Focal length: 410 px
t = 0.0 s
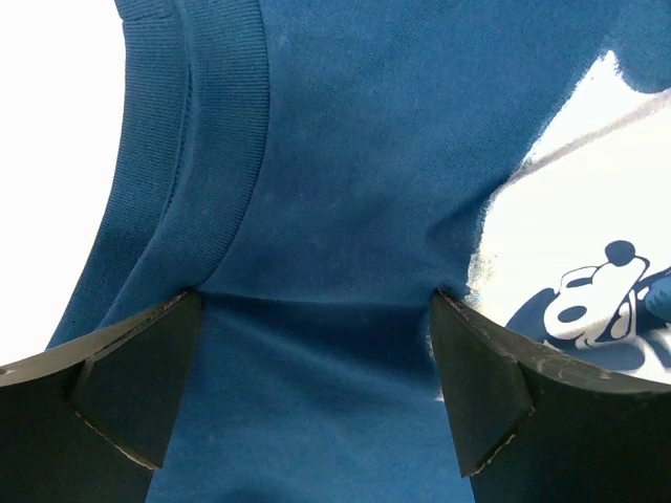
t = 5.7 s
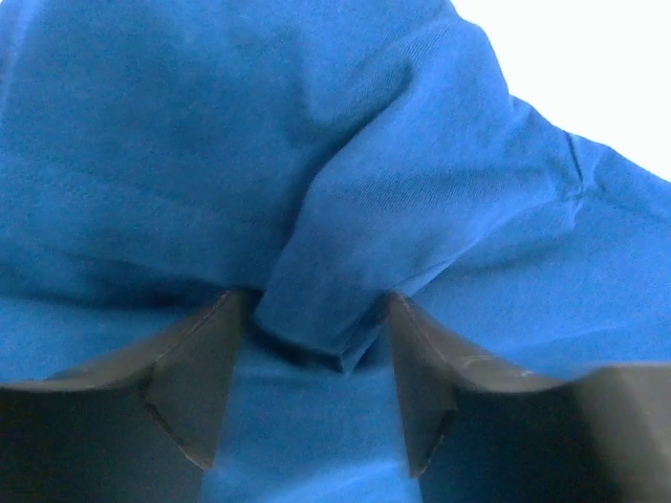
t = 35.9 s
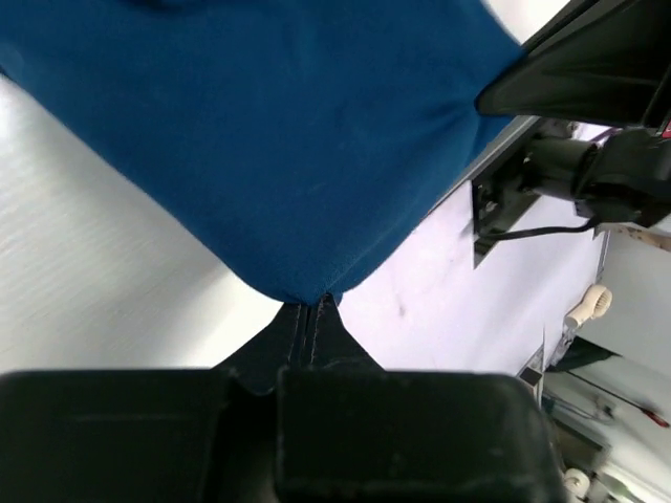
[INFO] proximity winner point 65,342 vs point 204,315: point 65,342
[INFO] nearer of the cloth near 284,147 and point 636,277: the cloth near 284,147
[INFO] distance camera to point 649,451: 247 cm
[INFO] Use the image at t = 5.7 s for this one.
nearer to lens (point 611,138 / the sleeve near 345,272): the sleeve near 345,272
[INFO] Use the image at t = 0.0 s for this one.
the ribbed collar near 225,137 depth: 12 cm
